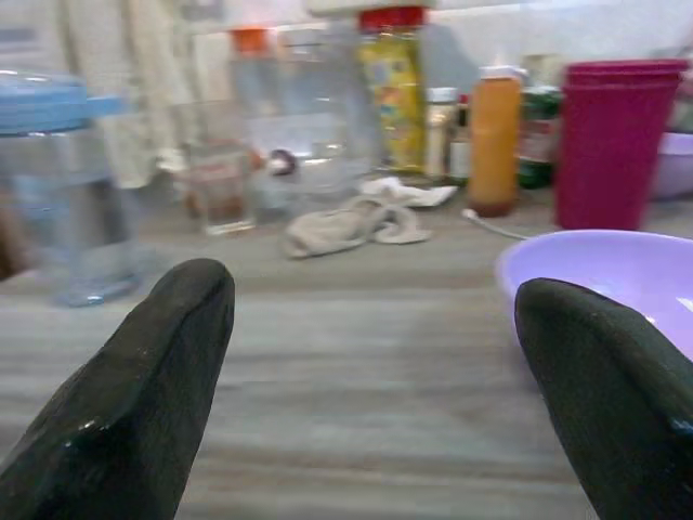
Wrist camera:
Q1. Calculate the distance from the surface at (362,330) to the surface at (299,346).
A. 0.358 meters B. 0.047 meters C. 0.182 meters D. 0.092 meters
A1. B

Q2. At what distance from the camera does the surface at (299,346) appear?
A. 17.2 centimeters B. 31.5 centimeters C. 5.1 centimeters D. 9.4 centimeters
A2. B

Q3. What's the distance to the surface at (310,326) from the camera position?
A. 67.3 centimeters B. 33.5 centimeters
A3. B

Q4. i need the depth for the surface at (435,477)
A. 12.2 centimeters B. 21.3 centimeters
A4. B

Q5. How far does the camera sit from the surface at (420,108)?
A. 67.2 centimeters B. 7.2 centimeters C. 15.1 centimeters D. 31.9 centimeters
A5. A

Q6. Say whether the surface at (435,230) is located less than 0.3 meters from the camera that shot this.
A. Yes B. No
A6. B

